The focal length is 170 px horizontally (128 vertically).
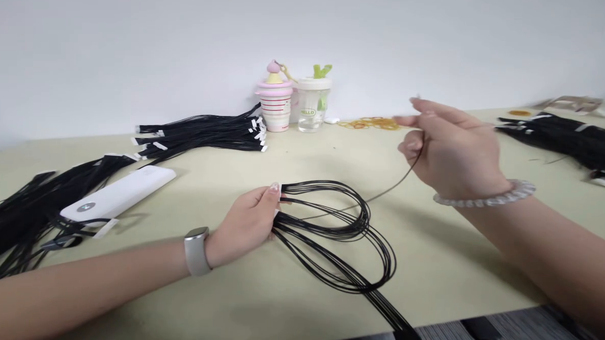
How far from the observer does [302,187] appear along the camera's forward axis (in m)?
0.23

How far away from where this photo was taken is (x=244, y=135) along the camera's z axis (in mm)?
439

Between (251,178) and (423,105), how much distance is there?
28.6 cm

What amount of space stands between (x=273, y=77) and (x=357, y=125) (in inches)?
12.84

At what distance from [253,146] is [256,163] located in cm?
9.3

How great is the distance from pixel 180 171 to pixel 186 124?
0.25 m

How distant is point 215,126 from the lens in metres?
0.46

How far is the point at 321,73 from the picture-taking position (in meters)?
0.42

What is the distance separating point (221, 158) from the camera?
37.3 centimetres

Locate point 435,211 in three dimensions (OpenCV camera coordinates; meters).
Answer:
(0.200, 0.083, 0.284)

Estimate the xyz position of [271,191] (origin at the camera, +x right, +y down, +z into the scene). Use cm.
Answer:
(-3.9, 3.5, 20.4)

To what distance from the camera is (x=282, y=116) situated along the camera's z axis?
0.48 m

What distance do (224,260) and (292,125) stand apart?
1.656 ft

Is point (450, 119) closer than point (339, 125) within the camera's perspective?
Yes

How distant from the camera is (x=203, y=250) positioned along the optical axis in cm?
15.3

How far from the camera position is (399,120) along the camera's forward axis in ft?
0.67

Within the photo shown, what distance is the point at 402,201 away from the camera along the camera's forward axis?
29.3 centimetres

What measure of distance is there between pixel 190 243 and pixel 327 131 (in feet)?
1.64

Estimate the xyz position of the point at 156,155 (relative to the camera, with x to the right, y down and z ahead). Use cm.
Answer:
(-35.8, -4.8, 36.7)
